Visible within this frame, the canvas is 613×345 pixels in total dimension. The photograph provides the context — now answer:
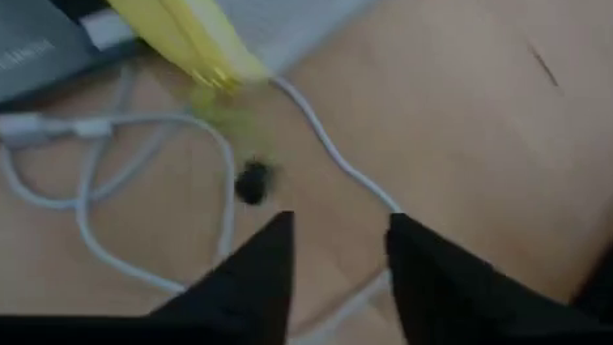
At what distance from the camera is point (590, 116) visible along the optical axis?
26.9 cm

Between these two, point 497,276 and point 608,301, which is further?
point 608,301

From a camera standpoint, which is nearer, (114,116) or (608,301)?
(114,116)

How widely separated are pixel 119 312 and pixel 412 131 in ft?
0.55

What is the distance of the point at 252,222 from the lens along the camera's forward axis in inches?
8.00

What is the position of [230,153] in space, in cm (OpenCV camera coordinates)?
(-3.6, -0.9, 19.8)

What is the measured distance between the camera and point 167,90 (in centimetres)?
18.9

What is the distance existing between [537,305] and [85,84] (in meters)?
0.18

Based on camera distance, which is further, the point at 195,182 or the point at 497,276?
the point at 195,182

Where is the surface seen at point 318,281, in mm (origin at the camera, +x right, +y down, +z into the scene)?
(6, 54, 214)

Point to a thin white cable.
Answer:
[84, 203]

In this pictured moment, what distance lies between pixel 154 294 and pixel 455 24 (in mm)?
211

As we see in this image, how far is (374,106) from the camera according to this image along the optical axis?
222 millimetres

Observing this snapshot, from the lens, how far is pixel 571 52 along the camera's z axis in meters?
0.26

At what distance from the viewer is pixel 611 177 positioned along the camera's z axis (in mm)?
276

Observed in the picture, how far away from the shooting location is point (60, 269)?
17.8 cm

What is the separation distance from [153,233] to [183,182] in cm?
2.6

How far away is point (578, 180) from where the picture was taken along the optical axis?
0.877ft
